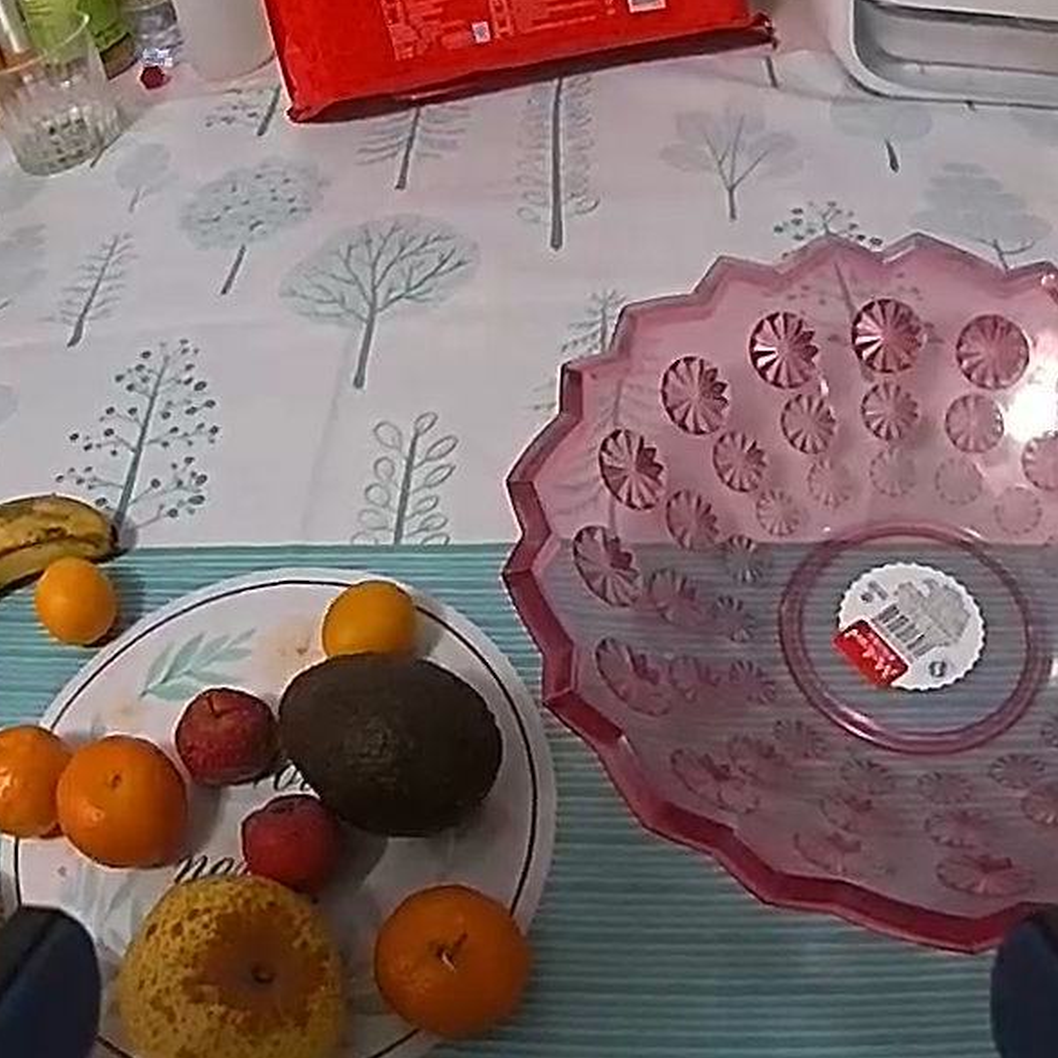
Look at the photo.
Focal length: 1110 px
Q1. Could the gripper sweep through the whole right half of the photo and hit the small orange fruit located at <123, 802>?
A1. no

Q2. Between the small orange fruit located at <123, 802> and the avocado located at <395, 744>, which would max() with key set to pixel x return, the small orange fruit located at <123, 802> or the avocado located at <395, 744>?
A2. the avocado

